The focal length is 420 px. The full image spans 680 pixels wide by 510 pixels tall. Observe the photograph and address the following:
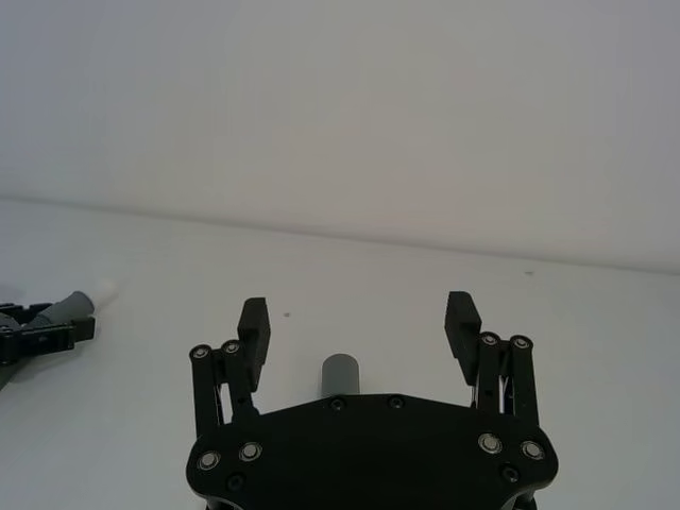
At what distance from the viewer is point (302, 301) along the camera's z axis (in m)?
0.41

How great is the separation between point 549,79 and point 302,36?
0.779 feet

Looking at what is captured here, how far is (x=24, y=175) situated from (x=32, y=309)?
318 millimetres

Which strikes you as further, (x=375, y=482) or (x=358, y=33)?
(x=358, y=33)

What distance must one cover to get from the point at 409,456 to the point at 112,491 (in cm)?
23.3

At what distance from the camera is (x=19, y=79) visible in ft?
1.59

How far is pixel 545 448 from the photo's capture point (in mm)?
103

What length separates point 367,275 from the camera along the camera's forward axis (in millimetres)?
447

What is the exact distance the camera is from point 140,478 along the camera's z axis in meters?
0.26

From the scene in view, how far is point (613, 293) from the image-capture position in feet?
1.43

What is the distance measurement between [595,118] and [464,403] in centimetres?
29.9

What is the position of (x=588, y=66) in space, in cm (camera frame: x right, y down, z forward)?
(22.4, -17.2, 37.6)

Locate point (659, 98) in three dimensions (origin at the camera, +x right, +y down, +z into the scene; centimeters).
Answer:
(29.2, -14.4, 38.0)

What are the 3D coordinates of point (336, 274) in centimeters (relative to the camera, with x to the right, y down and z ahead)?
(-0.6, 2.1, 44.8)

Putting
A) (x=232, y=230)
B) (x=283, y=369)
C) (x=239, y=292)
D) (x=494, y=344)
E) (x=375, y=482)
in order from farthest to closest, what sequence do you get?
(x=232, y=230)
(x=239, y=292)
(x=283, y=369)
(x=494, y=344)
(x=375, y=482)

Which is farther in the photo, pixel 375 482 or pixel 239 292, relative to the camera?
pixel 239 292

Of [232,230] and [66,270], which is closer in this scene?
[66,270]

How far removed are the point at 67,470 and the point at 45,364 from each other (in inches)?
4.10

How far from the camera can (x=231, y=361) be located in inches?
5.67

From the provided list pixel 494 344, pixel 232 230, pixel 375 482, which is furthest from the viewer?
pixel 232 230

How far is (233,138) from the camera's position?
47.3cm

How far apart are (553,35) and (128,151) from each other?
0.48 m

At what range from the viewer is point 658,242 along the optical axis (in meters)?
0.45
